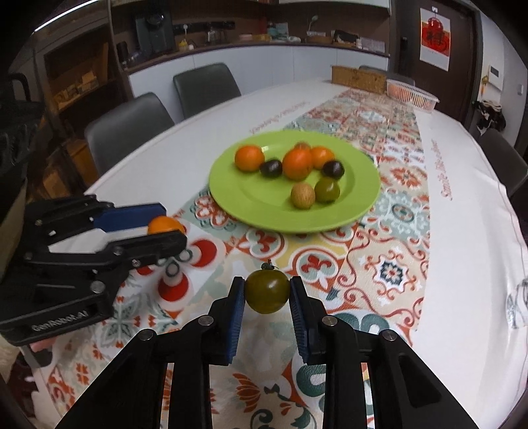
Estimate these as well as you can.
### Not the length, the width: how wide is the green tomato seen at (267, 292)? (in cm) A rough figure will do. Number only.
3

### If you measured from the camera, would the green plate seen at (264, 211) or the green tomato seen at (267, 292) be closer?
green tomato

